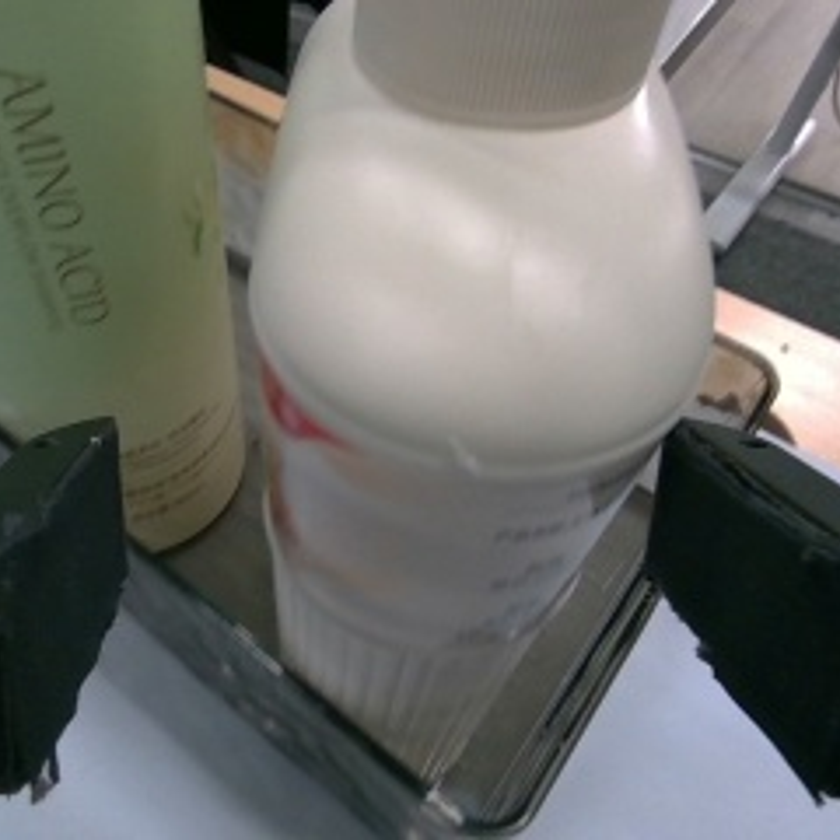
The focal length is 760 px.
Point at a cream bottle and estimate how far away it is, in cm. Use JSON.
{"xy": [481, 334], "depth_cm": 7.6}
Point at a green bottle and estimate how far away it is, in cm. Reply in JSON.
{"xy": [15, 194], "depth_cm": 13.7}
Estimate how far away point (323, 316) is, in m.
0.08
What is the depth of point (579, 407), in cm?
7.6
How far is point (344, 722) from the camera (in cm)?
15.1
